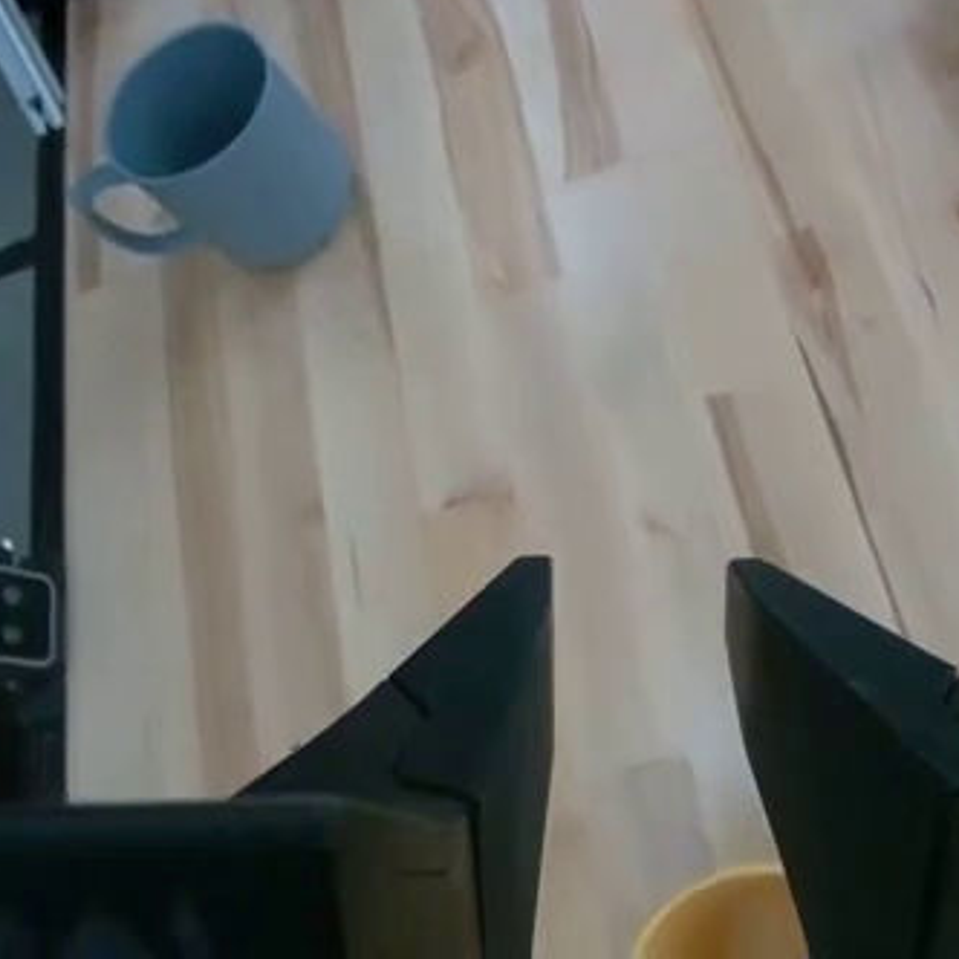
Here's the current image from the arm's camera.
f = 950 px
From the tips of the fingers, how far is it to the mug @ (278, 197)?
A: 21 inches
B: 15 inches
B
